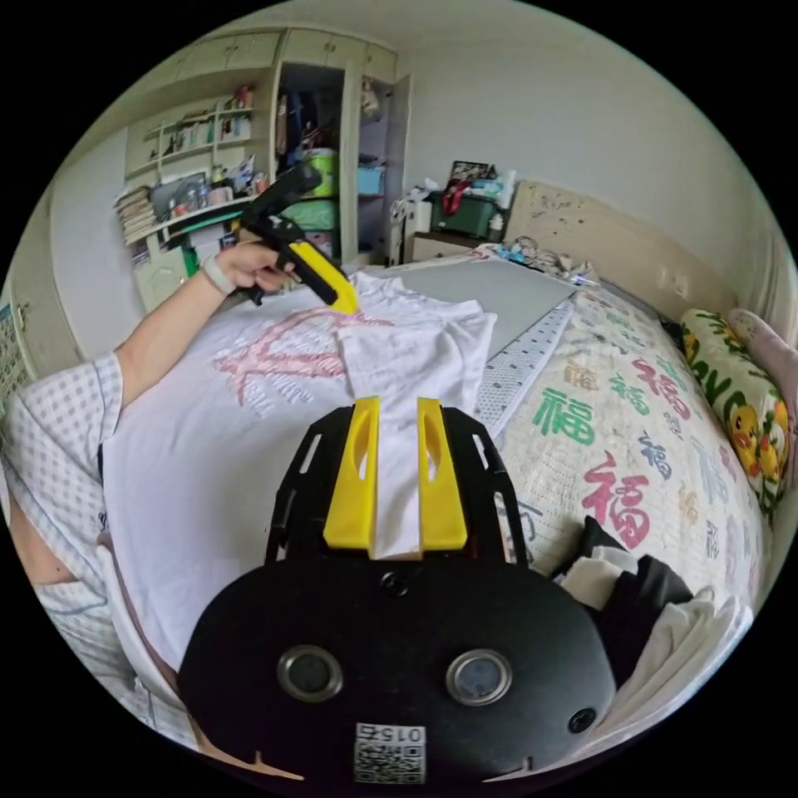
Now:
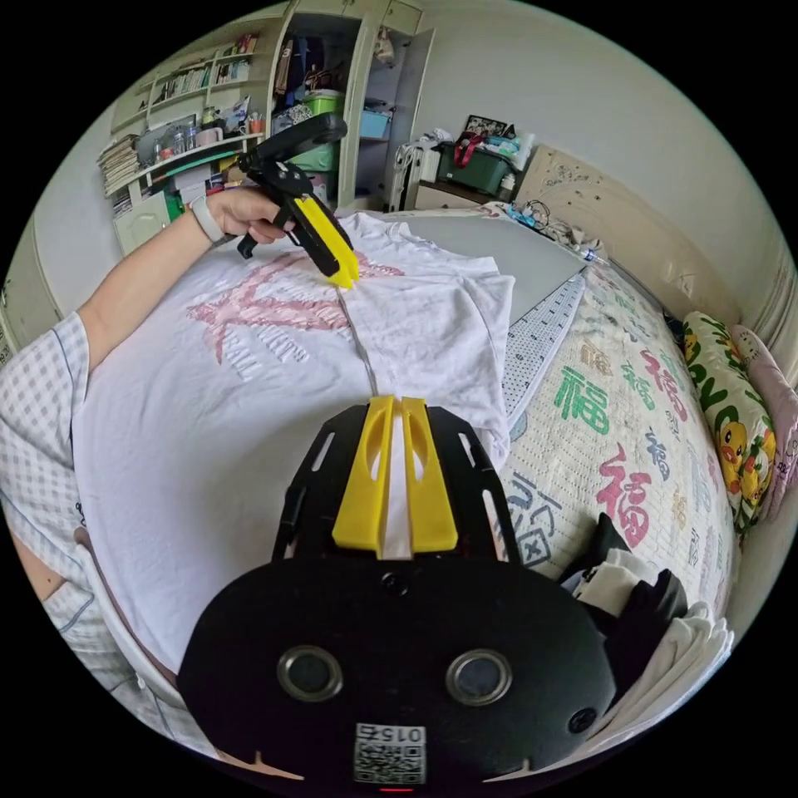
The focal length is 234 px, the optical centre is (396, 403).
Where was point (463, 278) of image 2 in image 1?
[446, 322]
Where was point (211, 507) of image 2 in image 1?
[230, 513]
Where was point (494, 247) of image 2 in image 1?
[479, 289]
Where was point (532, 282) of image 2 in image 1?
[513, 316]
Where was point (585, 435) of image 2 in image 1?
[567, 448]
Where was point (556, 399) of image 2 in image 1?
[535, 418]
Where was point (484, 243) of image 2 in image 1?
[470, 287]
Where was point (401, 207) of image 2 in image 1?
[401, 260]
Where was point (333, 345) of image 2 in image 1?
[333, 389]
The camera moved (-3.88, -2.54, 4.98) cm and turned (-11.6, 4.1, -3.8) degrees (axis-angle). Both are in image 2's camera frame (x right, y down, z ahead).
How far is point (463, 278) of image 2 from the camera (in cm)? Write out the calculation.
In image 1: (446, 322)
Lens distortion: too large to triangulate
Depth ≈ 40.3 cm
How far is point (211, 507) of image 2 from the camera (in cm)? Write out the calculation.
In image 1: (230, 513)
Lens distortion: too large to triangulate
Depth ≈ 15.4 cm
